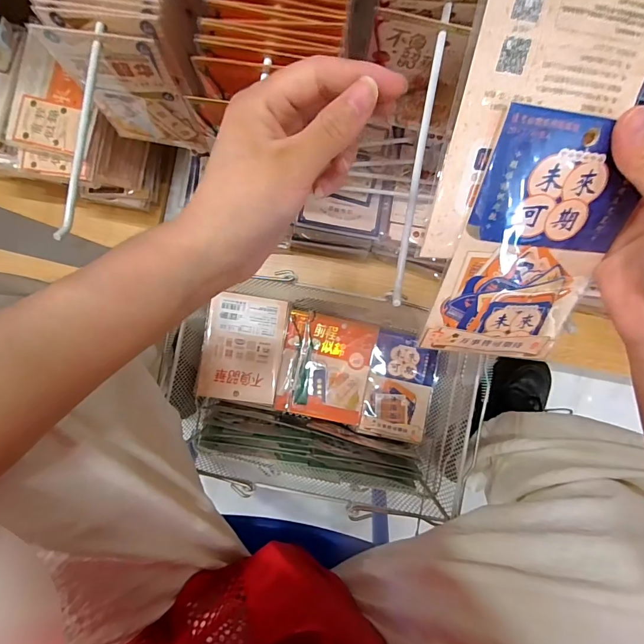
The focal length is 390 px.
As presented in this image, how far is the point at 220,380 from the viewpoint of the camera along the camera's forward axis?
50.1cm

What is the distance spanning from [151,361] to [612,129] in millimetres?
450

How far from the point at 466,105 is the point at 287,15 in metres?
0.181

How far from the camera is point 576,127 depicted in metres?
0.187

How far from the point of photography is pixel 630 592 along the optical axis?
25.0 centimetres

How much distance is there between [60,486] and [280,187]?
251 mm

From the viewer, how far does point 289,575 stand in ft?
1.169

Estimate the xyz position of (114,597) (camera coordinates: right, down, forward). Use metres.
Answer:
(-0.157, 0.209, 0.295)

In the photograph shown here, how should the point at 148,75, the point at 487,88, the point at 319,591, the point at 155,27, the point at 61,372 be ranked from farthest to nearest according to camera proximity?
the point at 319,591
the point at 148,75
the point at 155,27
the point at 61,372
the point at 487,88

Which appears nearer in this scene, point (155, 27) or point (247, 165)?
point (247, 165)

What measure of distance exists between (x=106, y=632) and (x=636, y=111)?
0.459 meters

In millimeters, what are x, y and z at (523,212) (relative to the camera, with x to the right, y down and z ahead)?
(105, -57, 209)

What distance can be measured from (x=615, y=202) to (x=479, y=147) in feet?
0.272

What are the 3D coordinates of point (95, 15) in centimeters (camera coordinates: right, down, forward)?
(-16.1, -21.8, 28.3)

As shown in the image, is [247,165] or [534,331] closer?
[247,165]

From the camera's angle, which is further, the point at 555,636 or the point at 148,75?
the point at 148,75

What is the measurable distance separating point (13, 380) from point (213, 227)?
0.125 m

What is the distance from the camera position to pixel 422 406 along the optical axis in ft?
1.785

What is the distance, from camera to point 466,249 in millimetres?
219

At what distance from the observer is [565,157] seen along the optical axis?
19.4 cm

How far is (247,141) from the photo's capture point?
0.182m

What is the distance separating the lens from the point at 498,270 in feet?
0.746

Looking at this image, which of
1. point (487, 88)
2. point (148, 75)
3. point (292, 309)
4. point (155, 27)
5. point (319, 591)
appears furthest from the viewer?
point (292, 309)
